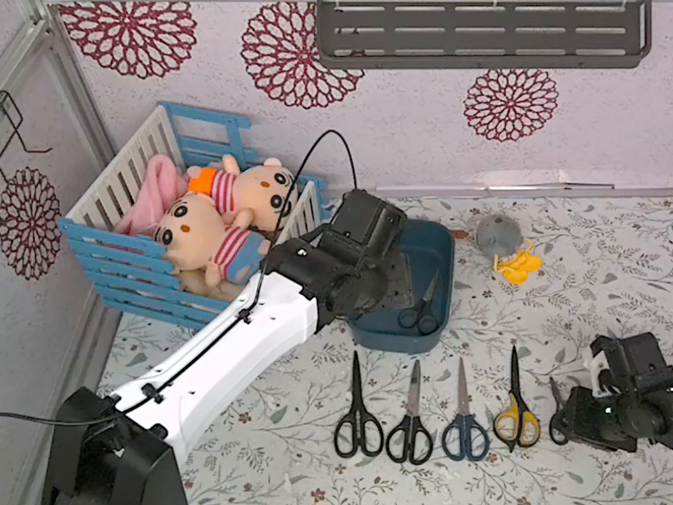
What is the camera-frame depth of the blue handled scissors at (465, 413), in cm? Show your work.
Opposite edges: (465, 369), (465, 457)
Physical size ≈ 13.6 cm
Size in the image = 457 - 369 = 88 px
Focal length ≈ 640 px
Depth = focal length · physical size / size in the image = 640 · 13.6 / 88 = 98.9 cm
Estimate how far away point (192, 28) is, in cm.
102.1
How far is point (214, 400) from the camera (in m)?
0.50
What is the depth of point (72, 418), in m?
0.46
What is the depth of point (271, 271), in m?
0.58
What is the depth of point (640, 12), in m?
0.95
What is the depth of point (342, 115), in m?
1.16
